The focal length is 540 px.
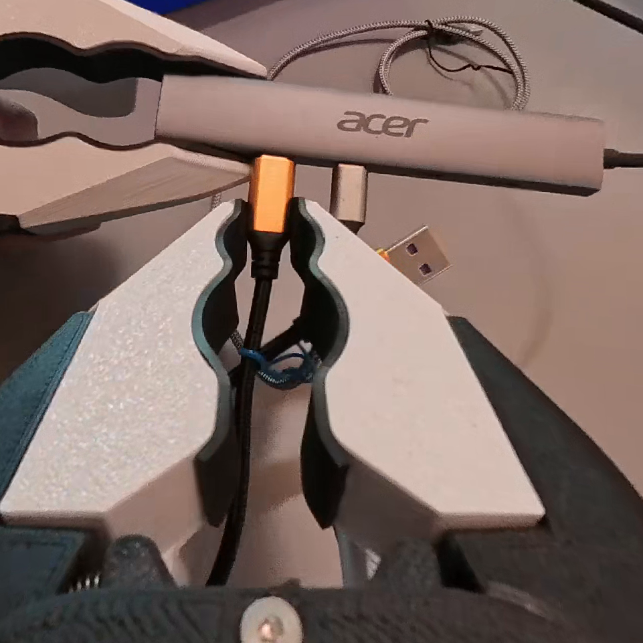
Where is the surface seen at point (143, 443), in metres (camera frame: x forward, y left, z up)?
(0.072, 0.024, -0.015)

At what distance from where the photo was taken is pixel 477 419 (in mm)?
80

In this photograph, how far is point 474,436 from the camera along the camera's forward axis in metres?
0.077

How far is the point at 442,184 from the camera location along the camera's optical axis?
0.281m

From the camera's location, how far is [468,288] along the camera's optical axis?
259mm

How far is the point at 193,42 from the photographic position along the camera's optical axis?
0.445ft

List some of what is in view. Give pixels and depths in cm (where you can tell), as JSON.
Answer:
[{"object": "loose USB-A plug", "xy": [417, 251], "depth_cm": 16.8}, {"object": "grey braided cable", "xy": [395, 54]}, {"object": "orange USB-C plug", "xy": [271, 195], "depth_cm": 13.7}, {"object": "grey USB hub", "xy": [379, 132], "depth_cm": 13.9}, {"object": "grey plug", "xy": [352, 188], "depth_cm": 14.1}, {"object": "black cable", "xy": [240, 414]}]

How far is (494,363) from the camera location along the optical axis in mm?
89

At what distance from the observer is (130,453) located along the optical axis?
7.1 centimetres

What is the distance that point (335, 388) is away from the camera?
0.269 feet

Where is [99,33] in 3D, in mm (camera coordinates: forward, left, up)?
(130, 60, 78)
